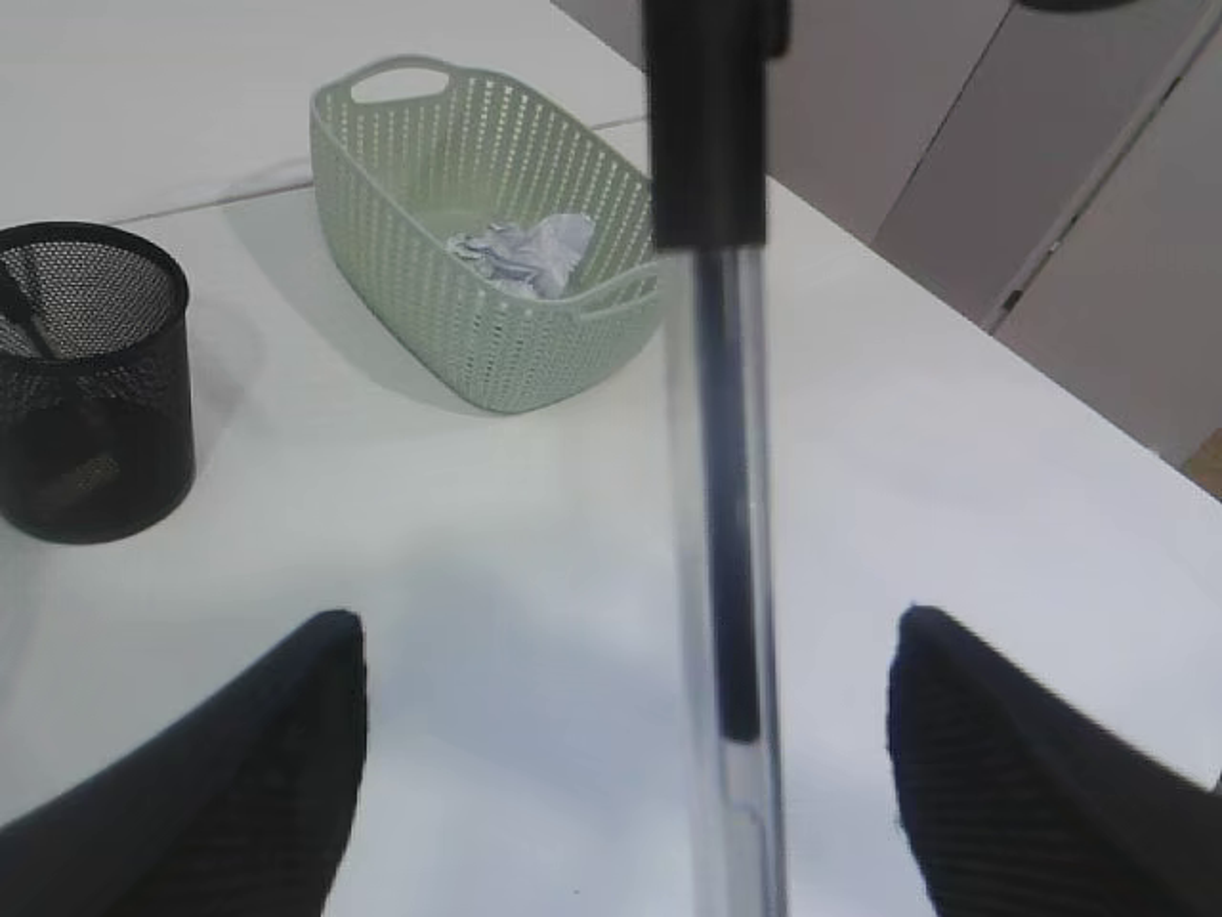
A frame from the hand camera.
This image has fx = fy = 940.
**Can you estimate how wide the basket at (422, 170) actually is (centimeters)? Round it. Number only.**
23

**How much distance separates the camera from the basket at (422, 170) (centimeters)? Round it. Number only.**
61

